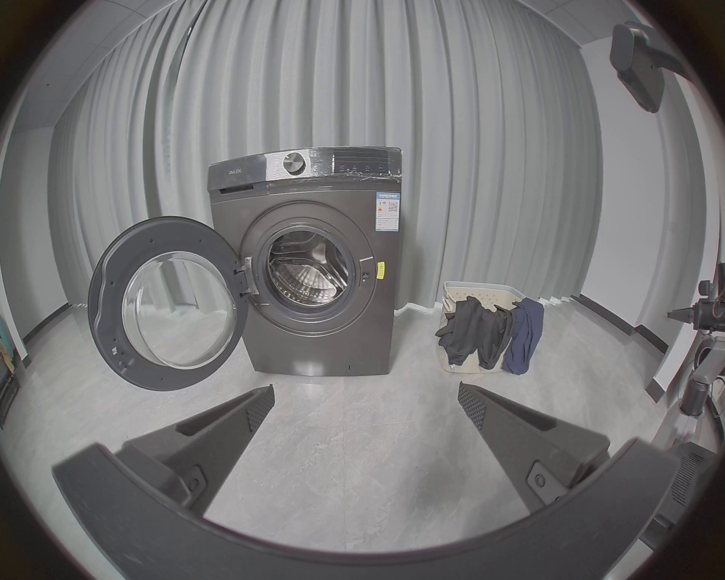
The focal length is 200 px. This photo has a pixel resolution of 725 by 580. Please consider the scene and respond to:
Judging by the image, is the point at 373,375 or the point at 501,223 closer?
the point at 373,375

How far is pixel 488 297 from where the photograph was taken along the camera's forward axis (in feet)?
2.846

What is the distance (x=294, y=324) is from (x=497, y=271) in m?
1.390

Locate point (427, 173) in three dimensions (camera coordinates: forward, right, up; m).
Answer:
(1.014, 0.384, 0.681)

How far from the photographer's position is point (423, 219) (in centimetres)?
112.8

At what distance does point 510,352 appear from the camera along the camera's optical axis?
65.9 cm

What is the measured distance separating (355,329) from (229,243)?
1.680 feet

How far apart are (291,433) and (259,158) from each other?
86.3 cm

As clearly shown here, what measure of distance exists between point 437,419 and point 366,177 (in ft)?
2.672

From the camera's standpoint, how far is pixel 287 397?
0.686 metres

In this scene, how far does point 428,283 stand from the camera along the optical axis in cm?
125.3

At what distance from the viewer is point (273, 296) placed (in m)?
0.636

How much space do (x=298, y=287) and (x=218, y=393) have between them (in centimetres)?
58.2

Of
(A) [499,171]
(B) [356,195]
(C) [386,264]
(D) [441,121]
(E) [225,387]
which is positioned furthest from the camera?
(A) [499,171]

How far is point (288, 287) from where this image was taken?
73.2 centimetres

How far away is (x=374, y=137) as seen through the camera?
2.873ft

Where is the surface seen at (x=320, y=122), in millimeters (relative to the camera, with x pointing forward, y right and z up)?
(846, -223, 896)

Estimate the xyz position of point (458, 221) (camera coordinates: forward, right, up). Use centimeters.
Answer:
(110.6, 59.8, 42.0)

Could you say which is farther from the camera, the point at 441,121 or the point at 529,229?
the point at 529,229

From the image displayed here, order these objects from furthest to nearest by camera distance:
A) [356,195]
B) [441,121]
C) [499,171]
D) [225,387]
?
[499,171] → [441,121] → [225,387] → [356,195]

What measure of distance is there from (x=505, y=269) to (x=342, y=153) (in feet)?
4.435

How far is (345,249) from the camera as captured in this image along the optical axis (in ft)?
1.883

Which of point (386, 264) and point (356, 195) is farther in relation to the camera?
point (386, 264)
